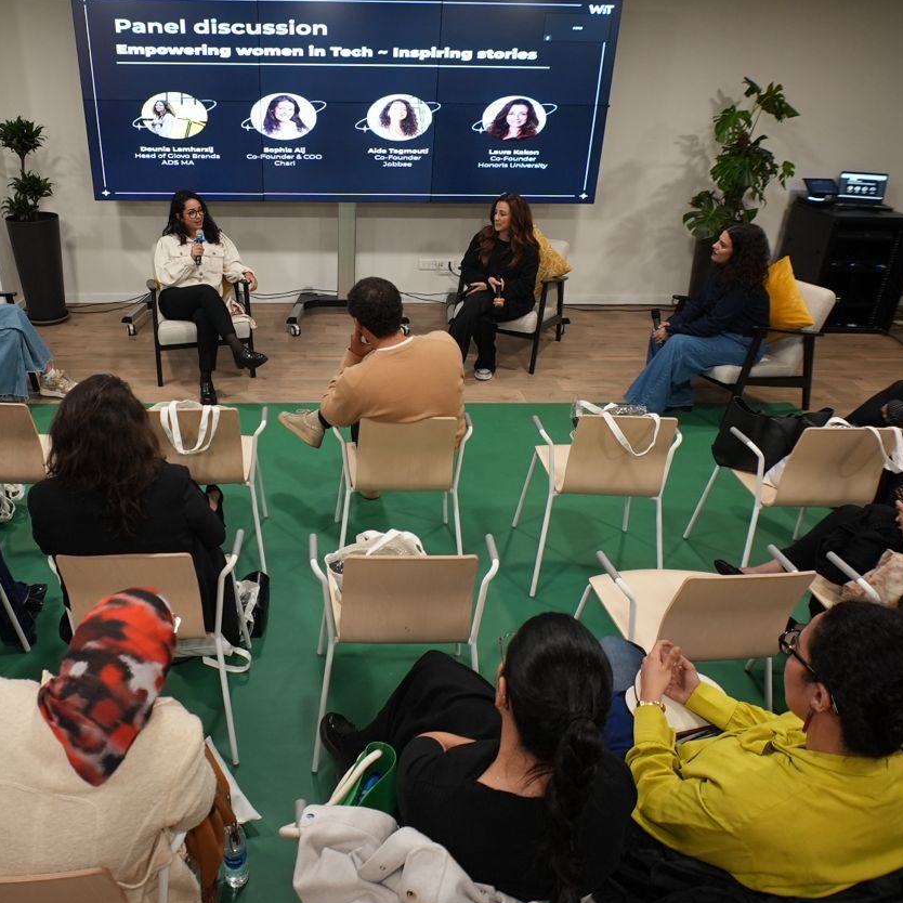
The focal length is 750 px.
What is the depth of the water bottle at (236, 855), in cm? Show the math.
Endpoints: (232, 823), (237, 894)
Real span ≈ 19.4 cm
Apparent span = sqrt((237 - 232)^2 + (894 - 823)^2) = 71 px
Depth = focal length * real span / apparent span = 750 * 19.4 / 71 = 204.9 cm
